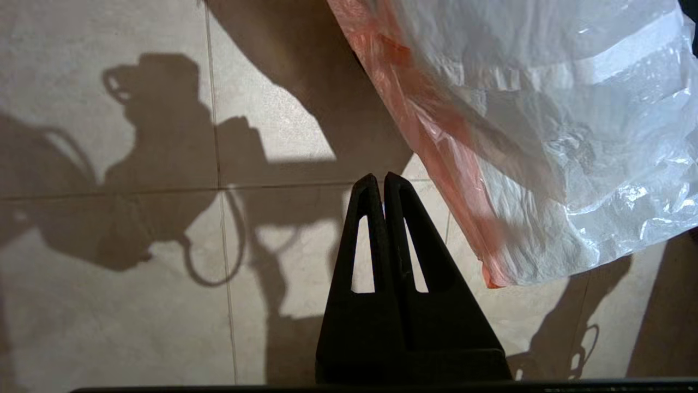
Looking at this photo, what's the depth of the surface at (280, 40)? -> The depth is 38.0cm.
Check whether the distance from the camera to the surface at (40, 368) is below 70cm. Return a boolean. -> true
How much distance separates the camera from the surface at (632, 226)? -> Around 19.4cm.
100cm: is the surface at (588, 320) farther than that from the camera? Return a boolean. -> false
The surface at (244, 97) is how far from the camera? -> Its depth is about 38.7cm.
